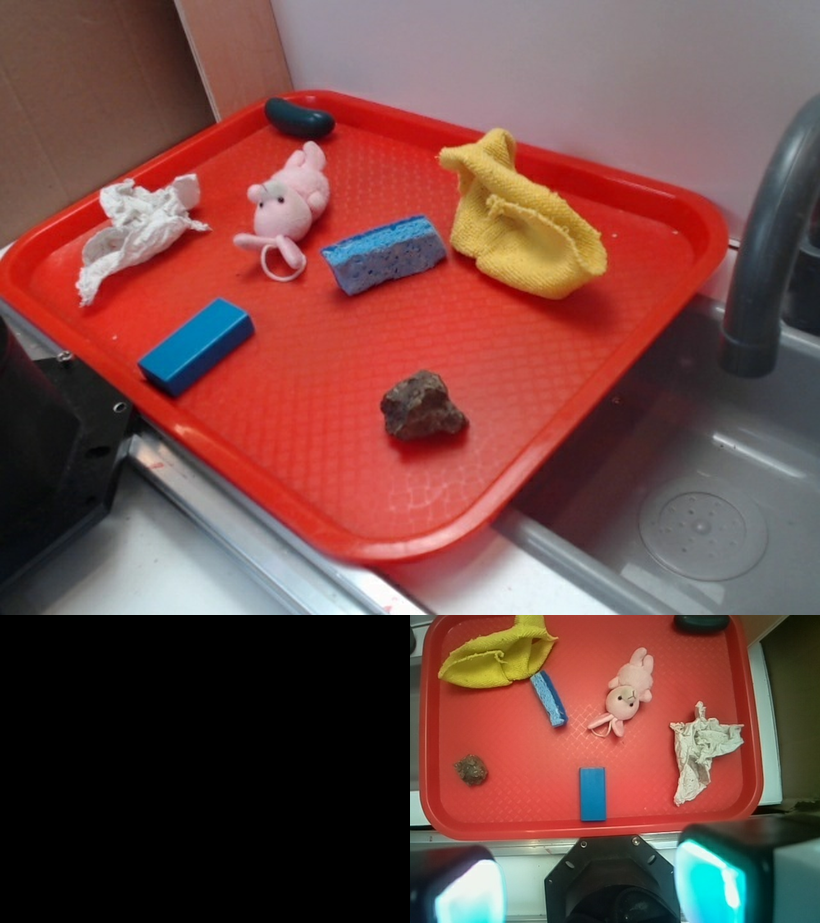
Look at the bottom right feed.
How wide is the rock @ (470,769), for grasping purposes? No need to be exact. Answer in a sentence.
Answer:
My estimate is 3 centimetres.
Along the viewing direction, how far away is the blue sponge @ (548,698)? No need to be exact. Tell me briefly.
Answer:
Close to 26 centimetres.
how far apart the blue block @ (592,794) and the blue sponge @ (548,698)
No need to be exact. Tell me briefly.
Answer:
Looks like 12 centimetres.
